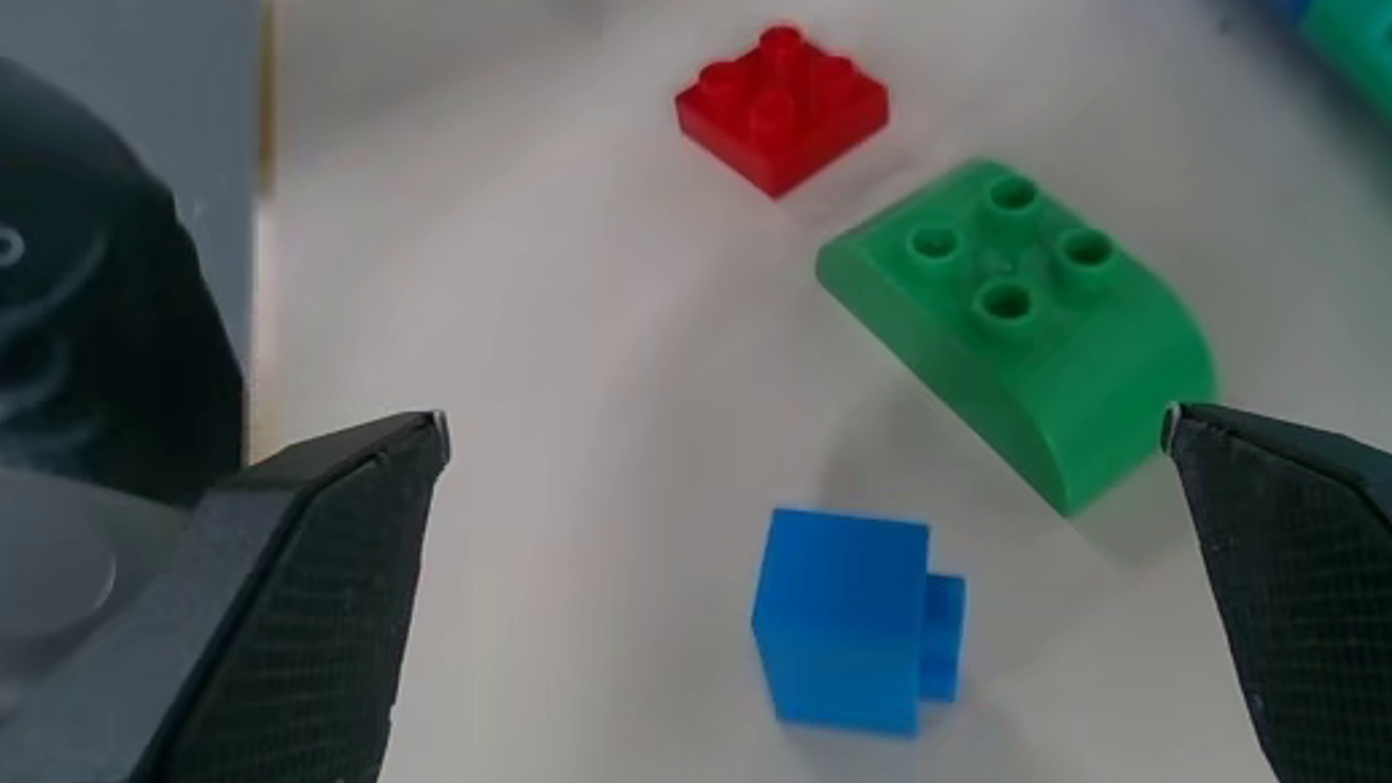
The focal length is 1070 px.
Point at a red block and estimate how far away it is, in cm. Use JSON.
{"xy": [779, 108], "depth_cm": 21.5}
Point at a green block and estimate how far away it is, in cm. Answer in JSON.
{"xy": [1011, 305], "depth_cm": 17.0}
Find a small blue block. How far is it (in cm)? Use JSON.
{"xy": [857, 625], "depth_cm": 12.6}
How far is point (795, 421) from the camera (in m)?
0.188
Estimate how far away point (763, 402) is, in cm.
19.1
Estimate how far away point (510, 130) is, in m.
0.239
